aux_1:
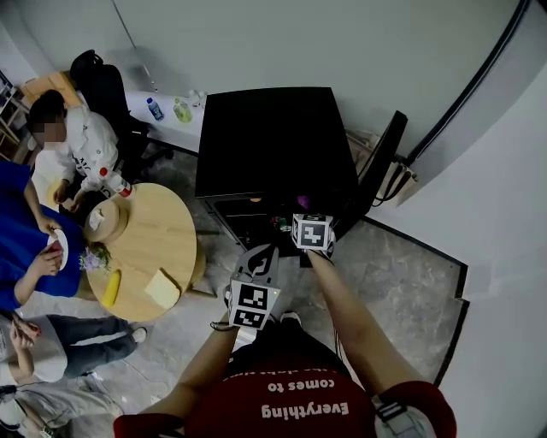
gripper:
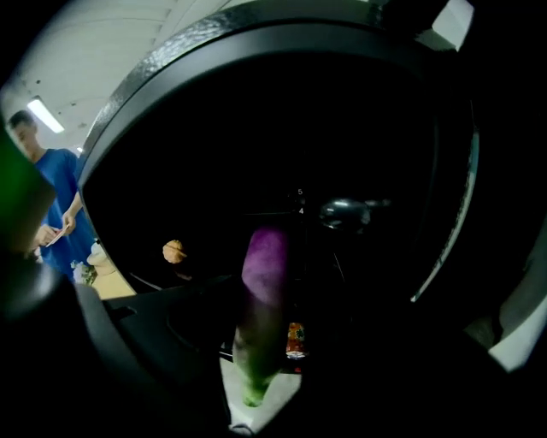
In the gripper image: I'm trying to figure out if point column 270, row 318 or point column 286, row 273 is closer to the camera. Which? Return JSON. {"estimate": "point column 270, row 318"}
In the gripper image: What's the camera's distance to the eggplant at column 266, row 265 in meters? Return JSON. {"estimate_m": 0.104}
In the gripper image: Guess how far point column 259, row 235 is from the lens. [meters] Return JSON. {"estimate_m": 0.121}
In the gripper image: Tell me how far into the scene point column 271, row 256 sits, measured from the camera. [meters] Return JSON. {"estimate_m": 0.109}
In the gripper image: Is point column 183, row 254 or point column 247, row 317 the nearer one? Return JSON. {"estimate": "point column 247, row 317"}
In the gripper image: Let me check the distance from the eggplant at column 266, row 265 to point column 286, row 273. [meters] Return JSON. {"estimate_m": 0.018}
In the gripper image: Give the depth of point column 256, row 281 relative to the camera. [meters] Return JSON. {"estimate_m": 0.096}
